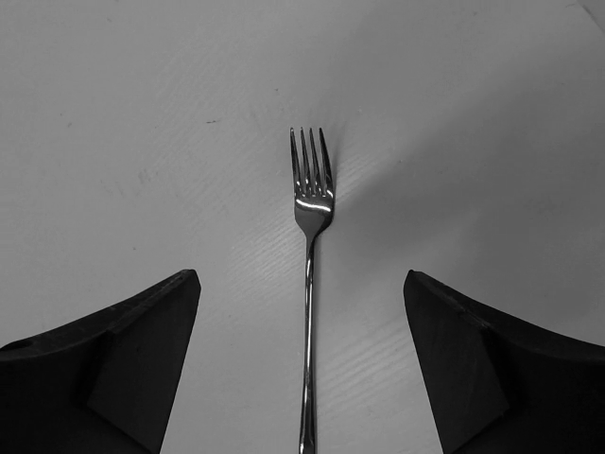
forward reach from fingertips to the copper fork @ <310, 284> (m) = 0.038
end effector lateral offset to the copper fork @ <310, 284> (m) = right: 0.006
